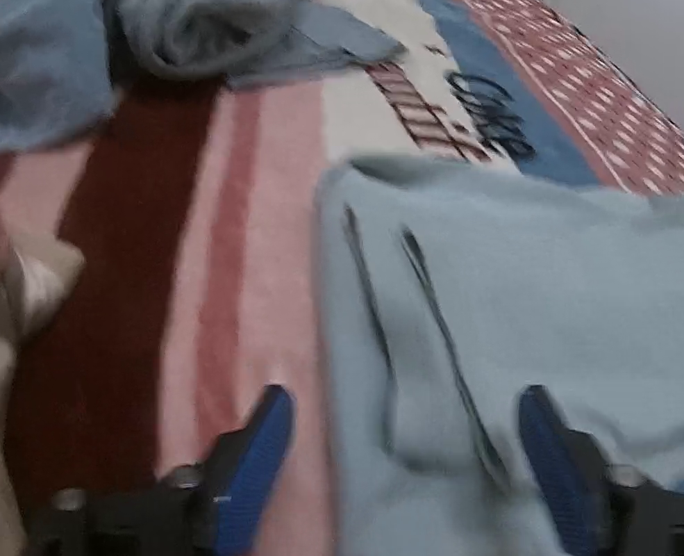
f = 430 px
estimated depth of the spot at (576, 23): 196 centimeters
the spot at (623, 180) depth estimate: 30 centimeters
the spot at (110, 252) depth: 18 centimeters
